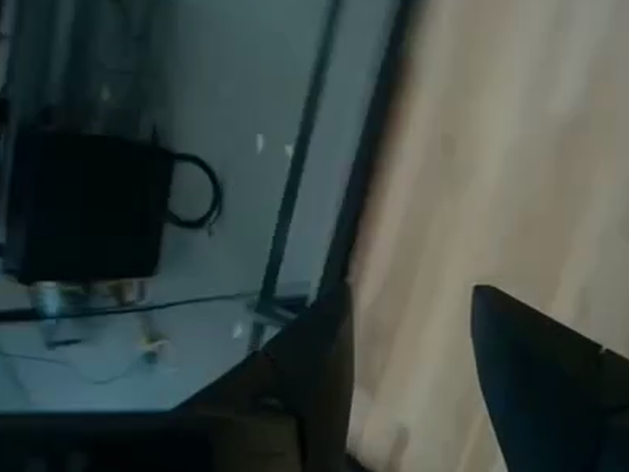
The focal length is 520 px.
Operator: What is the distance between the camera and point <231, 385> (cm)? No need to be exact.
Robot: That's 7 cm.
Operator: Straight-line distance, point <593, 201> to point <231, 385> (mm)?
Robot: I get 325 mm.
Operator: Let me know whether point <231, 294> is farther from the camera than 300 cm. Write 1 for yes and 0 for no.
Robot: 0
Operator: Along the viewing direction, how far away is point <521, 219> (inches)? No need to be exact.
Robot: Roughly 14 in from the viewpoint.
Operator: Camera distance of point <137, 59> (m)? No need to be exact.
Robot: Approximately 2.68 m.
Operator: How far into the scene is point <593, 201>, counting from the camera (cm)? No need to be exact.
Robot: Point <593, 201> sits about 32 cm away.
